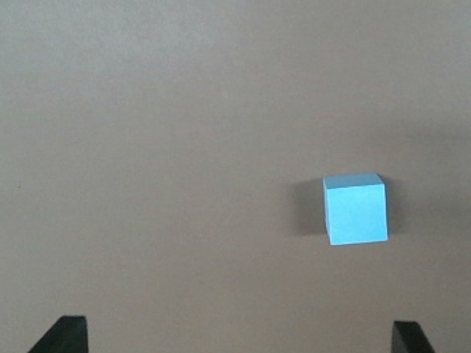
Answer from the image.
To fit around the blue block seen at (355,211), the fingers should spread 65 millimetres.
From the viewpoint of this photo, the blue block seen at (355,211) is 542 millimetres away.
